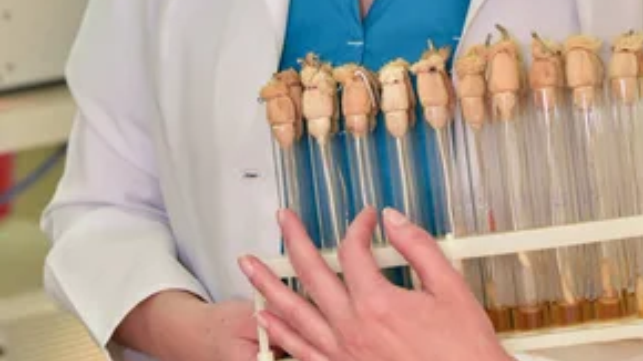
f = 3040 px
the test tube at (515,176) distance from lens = 205.3 centimetres.
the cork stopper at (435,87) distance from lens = 204.3 centimetres.
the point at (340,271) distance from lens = 201.7 centimetres.
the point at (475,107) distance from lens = 203.7 centimetres.
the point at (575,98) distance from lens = 204.1 centimetres.
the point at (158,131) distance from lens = 225.7 centimetres.
